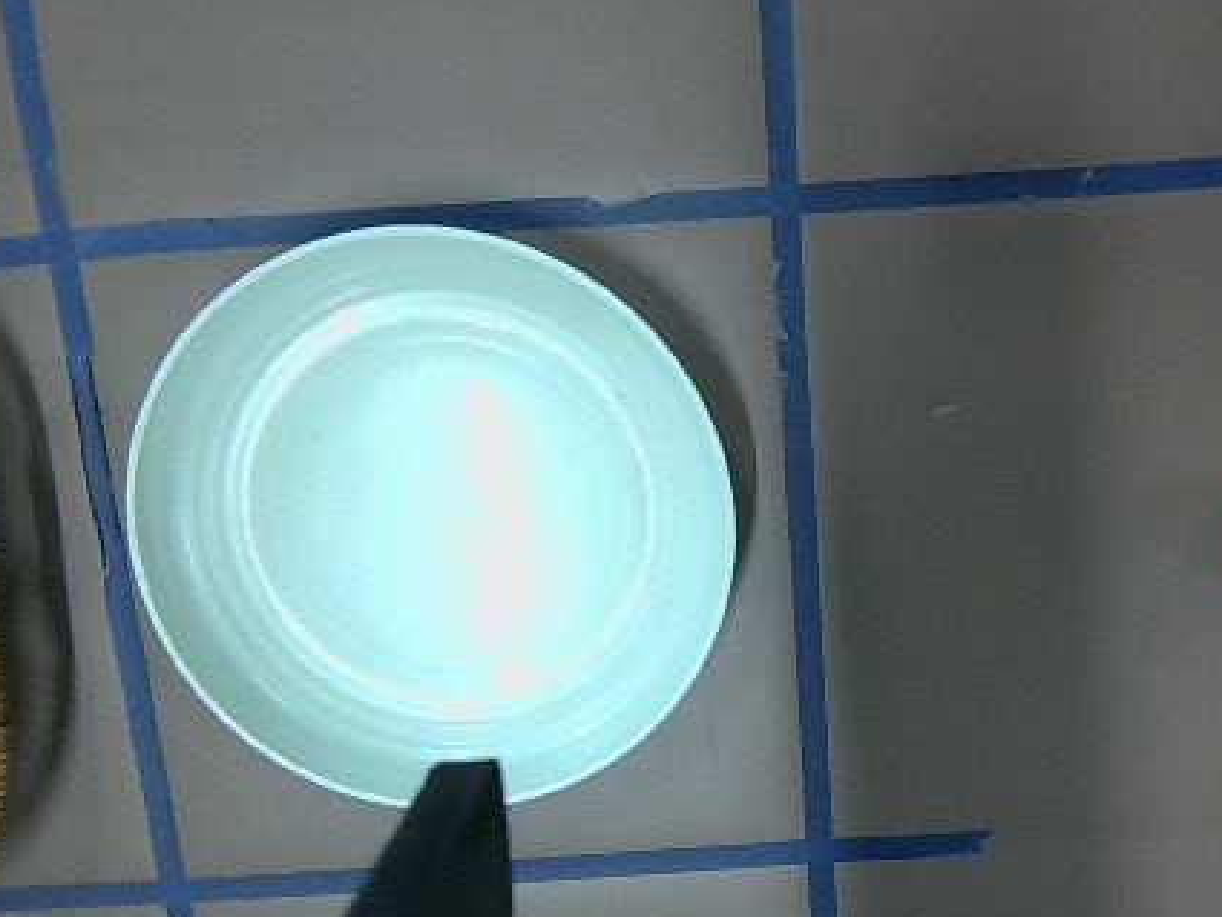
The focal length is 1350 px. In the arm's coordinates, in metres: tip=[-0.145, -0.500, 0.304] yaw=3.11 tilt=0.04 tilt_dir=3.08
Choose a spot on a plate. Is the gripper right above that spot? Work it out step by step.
Plate: pixel (432, 515)
Spot straight below the gripper: (831, 397)
Offset right in the image ~ -0.136 m
Offset up in the image ~ -0.038 m
Image right, in the arm's axes = (cos(yaw), sin(yaw)) = (cos(3.11), sin(3.11)) = (-1.000, 0.032)
Image up, in the arm's axes = (-sin(yaw), cos(yaw)) = (-0.032, -1.000)
Move = offset right * image right + offset up * image up = -0.136 * (-1.000, 0.032) + (-0.038) * (-0.032, -1.000) = (0.137, 0.034) m
New position = tip + move = (-0.145, -0.500) + (0.137, 0.034) = (-0.008, -0.466) m
Length of the move = sqrt(0.137**2 + 0.034**2) = 0.141 m
Lined up (within 0.02 m)? 0.141 >= 0.02, so no
